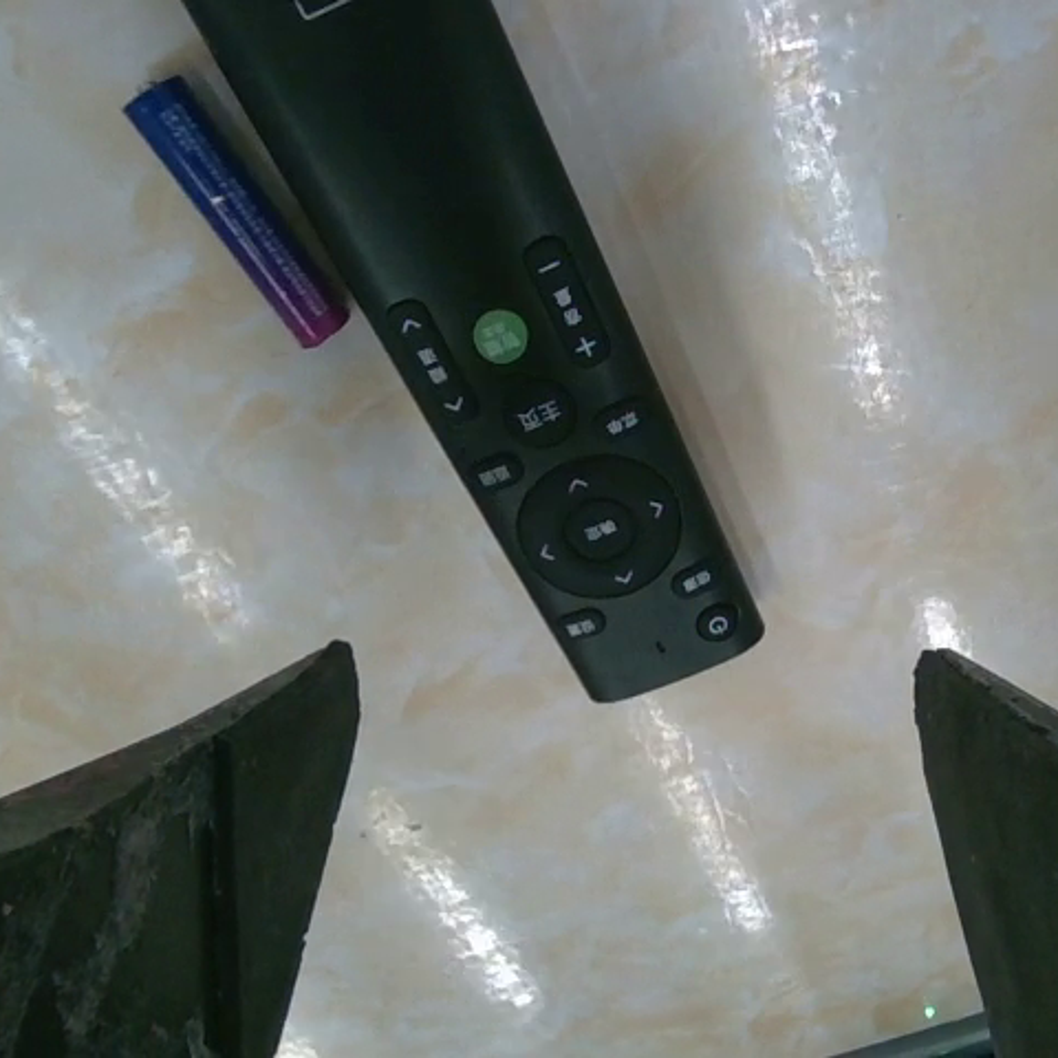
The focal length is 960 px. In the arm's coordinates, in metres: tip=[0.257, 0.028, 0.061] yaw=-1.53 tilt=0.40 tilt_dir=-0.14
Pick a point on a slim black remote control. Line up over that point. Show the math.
Slim black remote control: pixel (382, 89)
Where the gripper would land: (623, 563)
Offset right in the picture ~ -0.034 m
Offset up in the picture ~ 0.081 m
Picture right, in the arm's axes = (cos(yaw), sin(yaw)) = (cos(-1.53), sin(-1.53)) = (0.041, -0.999)
Picture up, in the arm's axes = (-sin(yaw), cos(yaw)) = (0.999, 0.041)
Move = offset right * picture right + offset up * picture up = -0.034 * (0.041, -0.999) + 0.081 * (0.999, 0.041) = (0.080, 0.037) m
New position = tip + move = (0.257, 0.028) + (0.080, 0.037) = (0.337, 0.065) m
Length of the move = sqrt(0.080**2 + 0.037**2) = 0.088 m
Lined up before the move (within 0.02 m)? 0.088 >= 0.02, so no
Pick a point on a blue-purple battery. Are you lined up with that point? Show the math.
Blue-purple battery: pixel (168, 120)
Where the gripper would land: (623, 563)
Offset right in the picture ~ -0.067 m
Offset up in the picture ~ 0.077 m
Picture right, in the arm's axes = (cos(yaw), sin(yaw)) = (cos(-1.53), sin(-1.53)) = (0.041, -0.999)
Picture up, in the arm's axes = (-sin(yaw), cos(yaw)) = (0.999, 0.041)
Move = offset right * picture right + offset up * picture up = -0.067 * (0.041, -0.999) + 0.077 * (0.999, 0.041) = (0.074, 0.070) m
New position = tip + move = (0.257, 0.028) + (0.074, 0.070) = (0.331, 0.098) m
Length of the move = sqrt(0.074**2 + 0.070**2) = 0.102 m
Lined up (within 0.02 m)? 0.102 >= 0.02, so no
